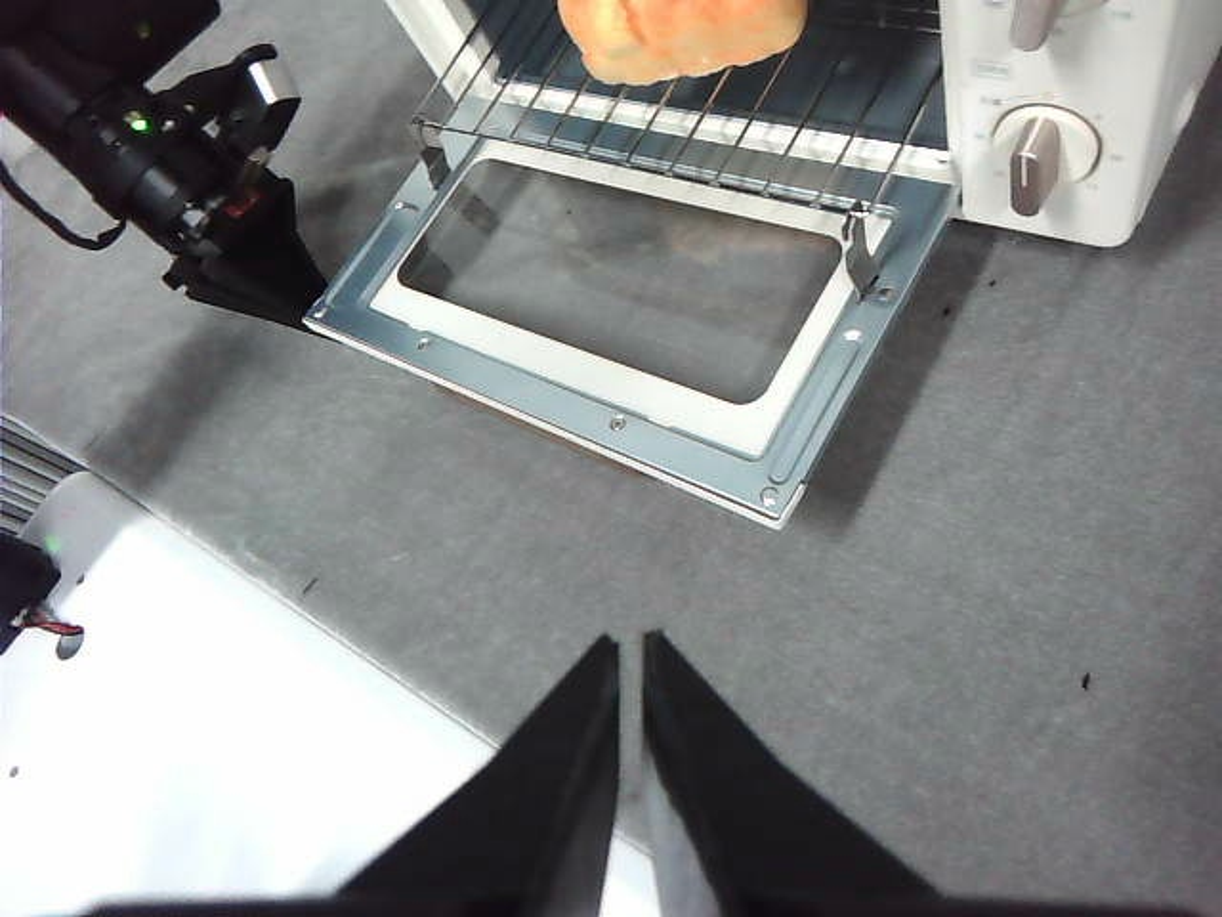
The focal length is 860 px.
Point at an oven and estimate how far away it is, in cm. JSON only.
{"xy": [663, 272], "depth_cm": 45.0}
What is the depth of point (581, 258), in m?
0.47
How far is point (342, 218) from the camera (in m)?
0.56
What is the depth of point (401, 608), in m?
0.42
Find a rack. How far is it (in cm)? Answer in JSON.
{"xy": [816, 125], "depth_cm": 37.9}
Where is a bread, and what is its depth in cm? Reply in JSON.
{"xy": [638, 42], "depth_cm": 35.5}
